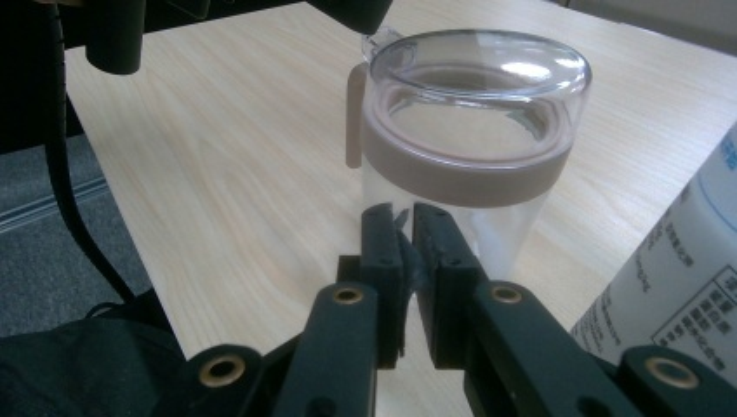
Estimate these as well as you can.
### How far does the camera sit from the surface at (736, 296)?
The picture puts the surface at (736, 296) at a depth of 6.3 cm.

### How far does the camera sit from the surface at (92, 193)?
The picture puts the surface at (92, 193) at a depth of 113.3 cm.

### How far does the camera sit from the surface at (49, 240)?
The picture puts the surface at (49, 240) at a depth of 106.1 cm.

